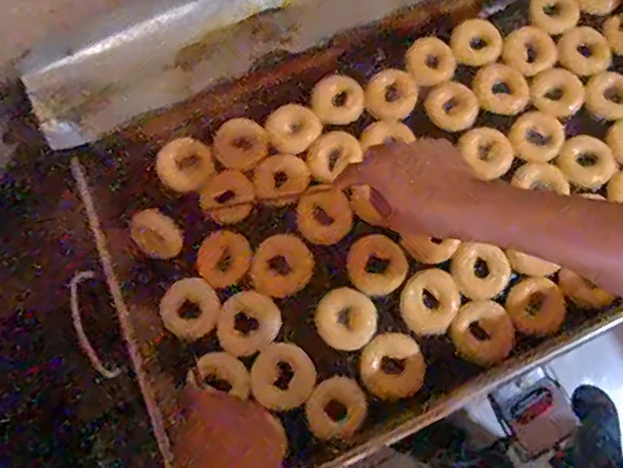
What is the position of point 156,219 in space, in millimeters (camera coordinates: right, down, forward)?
(-201, -21, 790)

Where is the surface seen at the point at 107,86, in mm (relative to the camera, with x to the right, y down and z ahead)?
(-258, -188, 753)

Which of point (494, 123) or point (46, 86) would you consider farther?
point (494, 123)

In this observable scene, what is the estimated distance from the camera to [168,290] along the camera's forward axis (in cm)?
77.4

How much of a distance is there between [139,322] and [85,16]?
14.70 inches

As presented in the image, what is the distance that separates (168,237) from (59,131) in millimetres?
185

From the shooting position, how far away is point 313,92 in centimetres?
82.3

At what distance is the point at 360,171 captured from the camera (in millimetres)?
814

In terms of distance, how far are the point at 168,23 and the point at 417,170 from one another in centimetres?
38.7

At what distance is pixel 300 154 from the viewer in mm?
821

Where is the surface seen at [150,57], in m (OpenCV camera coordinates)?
(-0.208, -0.229, 0.757)

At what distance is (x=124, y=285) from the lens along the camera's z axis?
75.0cm

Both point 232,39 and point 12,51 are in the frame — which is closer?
point 12,51

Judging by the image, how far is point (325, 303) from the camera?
790 millimetres

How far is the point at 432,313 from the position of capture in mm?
769

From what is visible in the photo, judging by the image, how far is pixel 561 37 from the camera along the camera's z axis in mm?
810

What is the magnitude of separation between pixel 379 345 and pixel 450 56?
0.423 meters

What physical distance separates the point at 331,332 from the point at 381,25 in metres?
0.432

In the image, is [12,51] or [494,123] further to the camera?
[494,123]

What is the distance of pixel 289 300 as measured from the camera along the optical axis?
0.790 meters

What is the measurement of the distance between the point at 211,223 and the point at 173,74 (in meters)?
0.206
